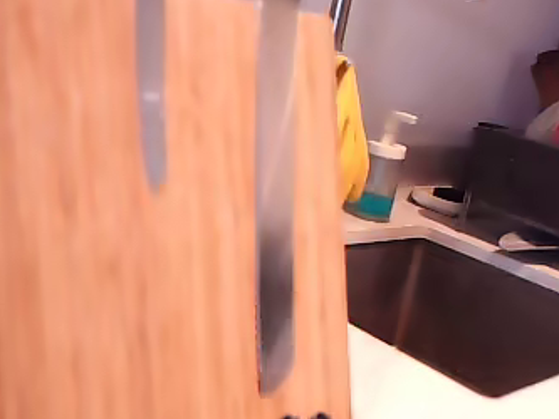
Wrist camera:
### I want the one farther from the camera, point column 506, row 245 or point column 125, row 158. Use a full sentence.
Comparing point column 125, row 158 and point column 506, row 245, the more distant object is point column 506, row 245.

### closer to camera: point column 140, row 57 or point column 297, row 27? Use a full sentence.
Between point column 140, row 57 and point column 297, row 27, the one that comes first in depth is point column 140, row 57.

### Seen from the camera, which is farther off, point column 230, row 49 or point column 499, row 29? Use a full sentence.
As for point column 230, row 49 and point column 499, row 29, the farther away is point column 499, row 29.

